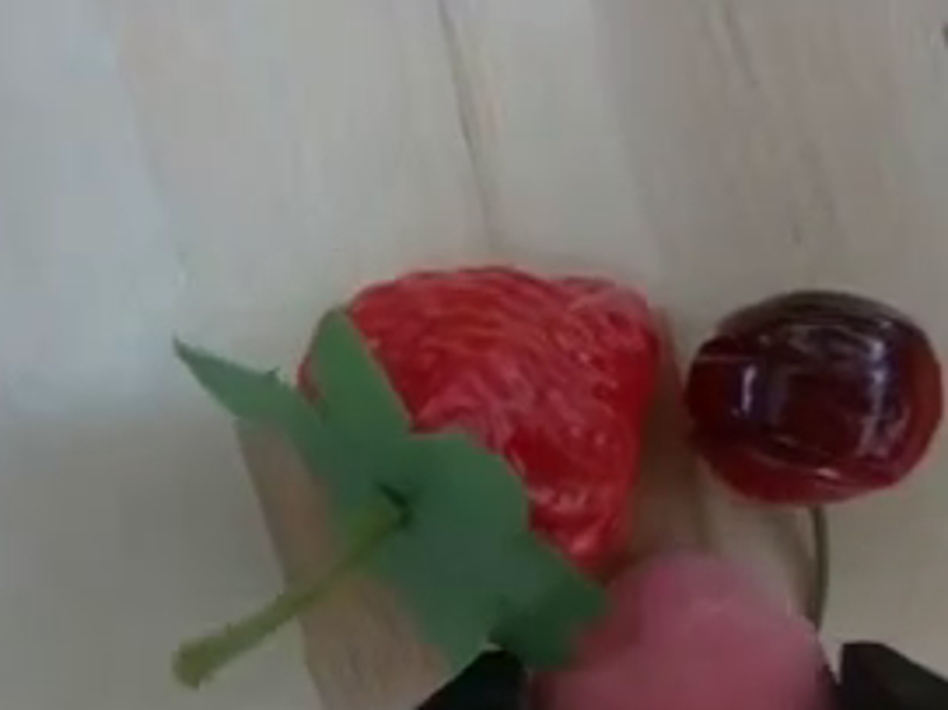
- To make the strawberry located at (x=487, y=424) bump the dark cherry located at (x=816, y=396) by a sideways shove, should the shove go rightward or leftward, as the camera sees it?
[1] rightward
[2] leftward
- [1] rightward
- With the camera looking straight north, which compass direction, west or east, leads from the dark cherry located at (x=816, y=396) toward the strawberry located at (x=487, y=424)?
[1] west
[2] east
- [1] west
